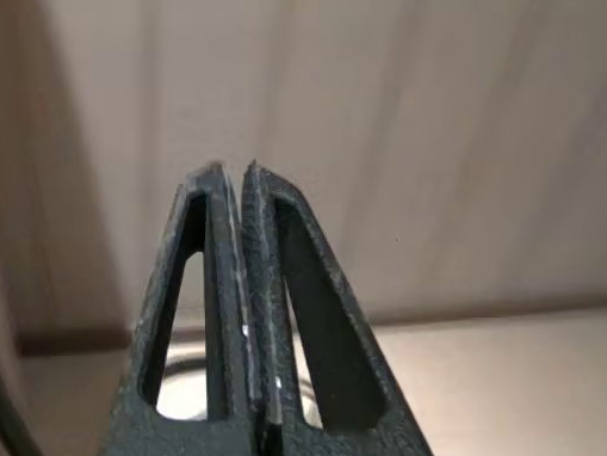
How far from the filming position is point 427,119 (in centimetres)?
85.9

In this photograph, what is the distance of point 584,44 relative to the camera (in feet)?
2.698

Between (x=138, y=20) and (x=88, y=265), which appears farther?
(x=88, y=265)

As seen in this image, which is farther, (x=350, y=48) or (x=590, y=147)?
(x=590, y=147)

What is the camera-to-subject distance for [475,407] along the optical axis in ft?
3.325

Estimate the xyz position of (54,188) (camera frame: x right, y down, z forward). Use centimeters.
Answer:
(-28.1, -4.5, 82.7)

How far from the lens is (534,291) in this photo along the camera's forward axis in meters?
1.128

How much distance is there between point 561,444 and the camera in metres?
0.993

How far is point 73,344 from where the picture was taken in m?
1.052

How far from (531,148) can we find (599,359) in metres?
0.335

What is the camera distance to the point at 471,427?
99.4cm

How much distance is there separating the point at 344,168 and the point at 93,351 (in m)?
0.447

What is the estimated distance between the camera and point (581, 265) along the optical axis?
1115 mm

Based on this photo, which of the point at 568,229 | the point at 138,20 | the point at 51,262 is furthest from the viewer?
the point at 568,229

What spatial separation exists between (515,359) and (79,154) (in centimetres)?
63.4

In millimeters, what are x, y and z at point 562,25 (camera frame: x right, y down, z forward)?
(246, -198, 798)

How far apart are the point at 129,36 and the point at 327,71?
20.2 cm

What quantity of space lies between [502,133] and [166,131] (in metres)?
0.374

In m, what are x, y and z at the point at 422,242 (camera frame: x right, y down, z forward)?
(0.142, 0.018, 1.005)

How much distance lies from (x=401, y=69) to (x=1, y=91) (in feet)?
1.318

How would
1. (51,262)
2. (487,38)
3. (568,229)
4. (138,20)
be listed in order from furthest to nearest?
(568,229) > (51,262) > (487,38) > (138,20)

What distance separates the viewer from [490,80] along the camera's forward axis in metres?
0.835
